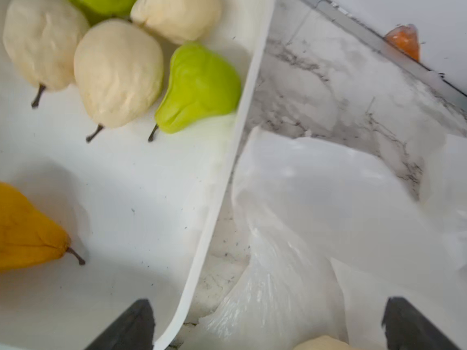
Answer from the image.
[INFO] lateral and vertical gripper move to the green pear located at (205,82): left: 5.3 cm, up: 3.8 cm
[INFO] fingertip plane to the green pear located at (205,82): 18.2 cm
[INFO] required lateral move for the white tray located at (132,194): left
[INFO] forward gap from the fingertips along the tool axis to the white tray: 16.3 cm
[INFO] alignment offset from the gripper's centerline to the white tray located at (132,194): left: 13.0 cm, down: 5.9 cm
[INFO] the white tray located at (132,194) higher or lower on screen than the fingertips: higher
